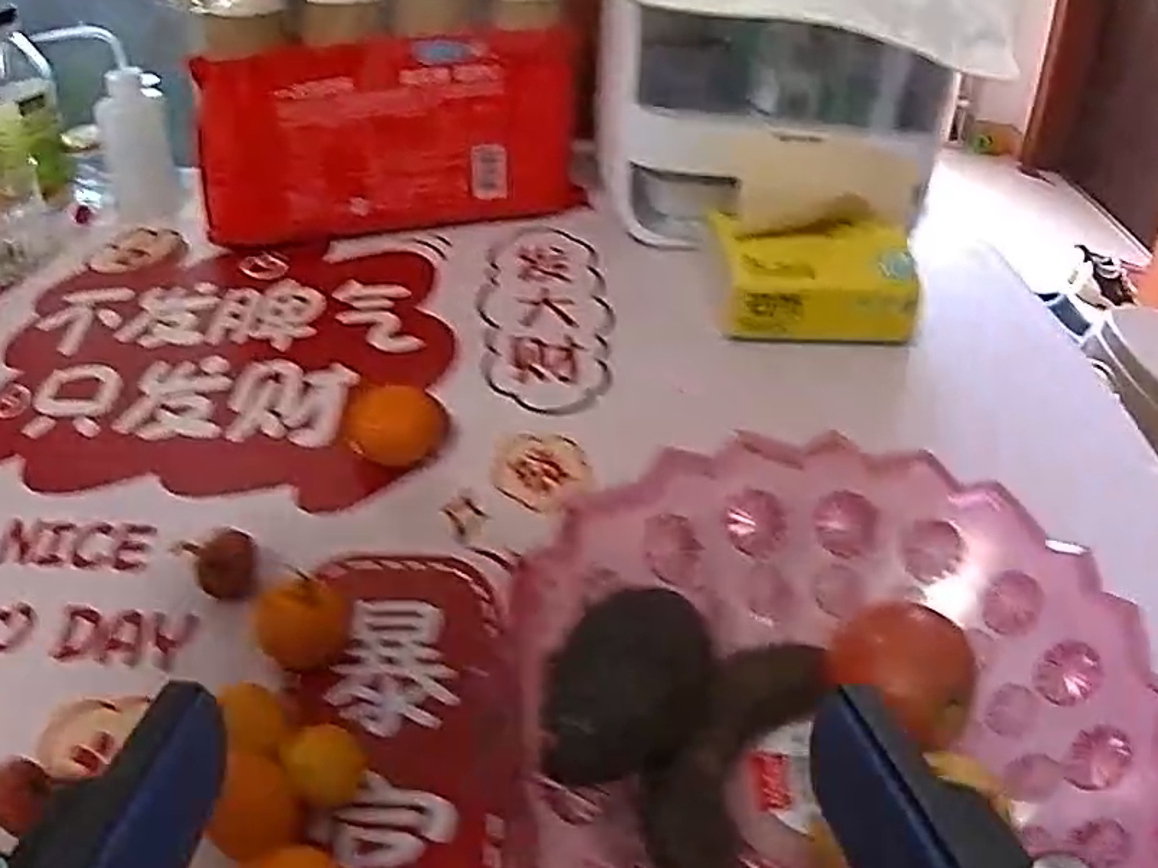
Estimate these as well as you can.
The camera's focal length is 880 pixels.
Q: How wide is the lone orange at 397,424 from the gripper's point of view (centimetres)?
A: 5.5cm
Q: depth from camera for the red apple at 906,658
In centimetres, please.
A: 30.4cm
Q: What's the z-distance of the pink plastic fruit tray at 805,499 from the camera (centimetres)?
A: 38.0cm
Q: From where this photo was taken, how far away is the blackened banana at 661,715 (centimetres)?
A: 27.5cm
